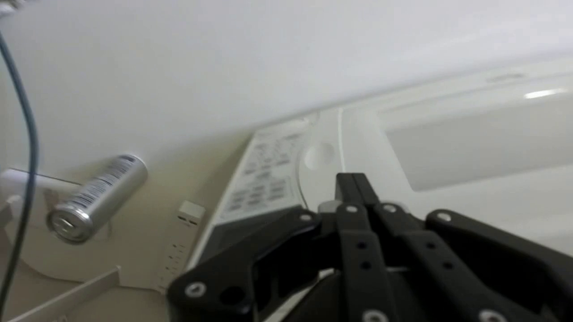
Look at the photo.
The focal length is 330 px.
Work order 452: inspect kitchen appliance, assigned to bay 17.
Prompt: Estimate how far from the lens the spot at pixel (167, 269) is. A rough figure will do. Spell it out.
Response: twenty-six inches

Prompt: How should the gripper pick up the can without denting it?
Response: Grip its sides gently

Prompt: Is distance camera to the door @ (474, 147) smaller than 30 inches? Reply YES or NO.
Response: YES

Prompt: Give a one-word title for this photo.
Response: Microwave

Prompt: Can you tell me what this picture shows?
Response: A tilted view past a black gripper shows a white microwave with a keypad, a silver can and a white power strip near a pale wall.

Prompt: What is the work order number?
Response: Work order 452

